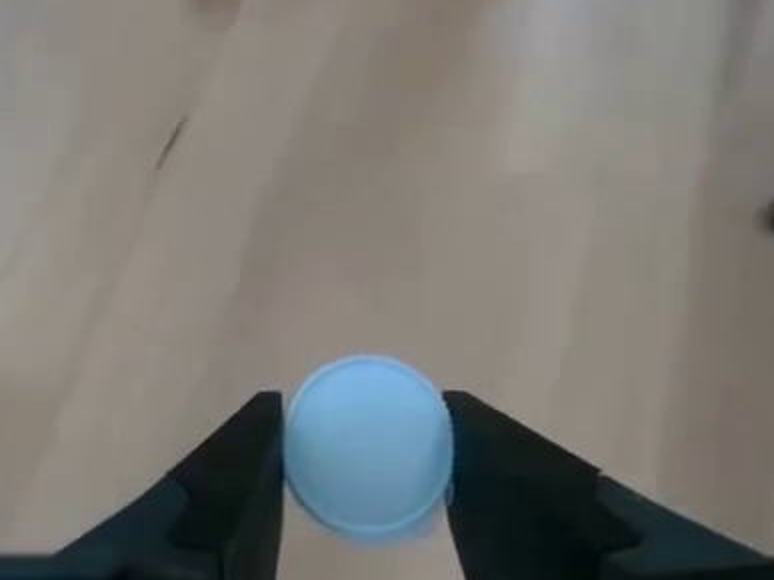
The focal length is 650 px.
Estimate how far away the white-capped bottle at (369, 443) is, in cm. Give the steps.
Real span ≈ 2.7 cm
Edge pixels: (369, 357), (369, 543)
Span in the image = 543 - 357 = 186 px
Distance = focal length × real span / span in the image = 650 × 2.7 / 186 = 9.4 cm
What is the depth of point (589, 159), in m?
0.306
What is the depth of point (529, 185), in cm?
30.0
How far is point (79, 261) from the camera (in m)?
0.275
